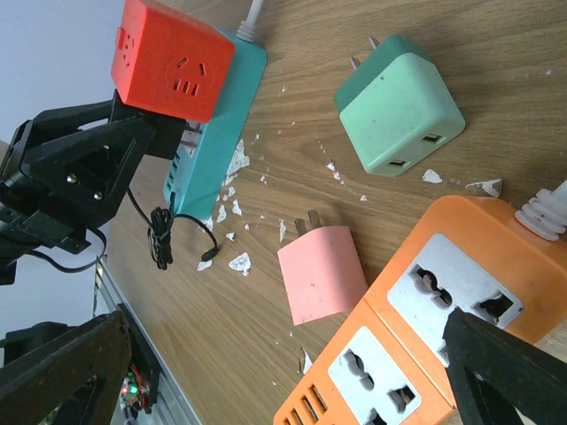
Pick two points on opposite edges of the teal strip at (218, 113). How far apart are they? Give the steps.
Real size ≈ 15.0 cm
Opposite edges: (184, 212), (245, 39)
Size in pixels = sqrt((245 - 184)^2 + (212 - 39)^2) = 183 px
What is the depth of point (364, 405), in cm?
13.9
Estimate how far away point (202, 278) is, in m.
0.334
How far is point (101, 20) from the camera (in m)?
0.637
